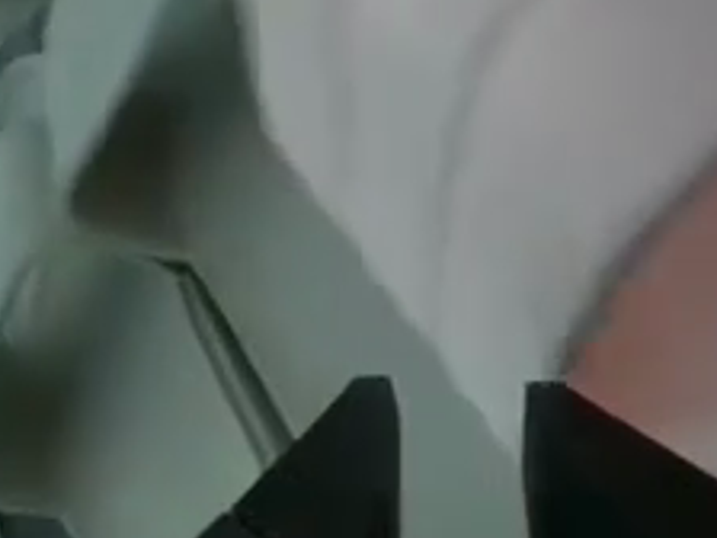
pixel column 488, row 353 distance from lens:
12.2cm
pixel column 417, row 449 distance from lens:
20.4cm
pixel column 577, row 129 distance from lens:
11.2cm
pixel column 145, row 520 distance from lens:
27.6cm
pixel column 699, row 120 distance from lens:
10.5cm
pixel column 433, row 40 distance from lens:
12.7cm
